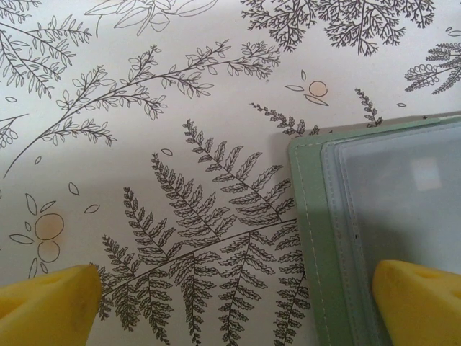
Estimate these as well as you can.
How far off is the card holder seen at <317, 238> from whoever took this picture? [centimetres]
10.0 centimeters
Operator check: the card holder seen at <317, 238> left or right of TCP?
right
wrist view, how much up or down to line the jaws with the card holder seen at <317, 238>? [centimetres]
up: 0.8 centimeters
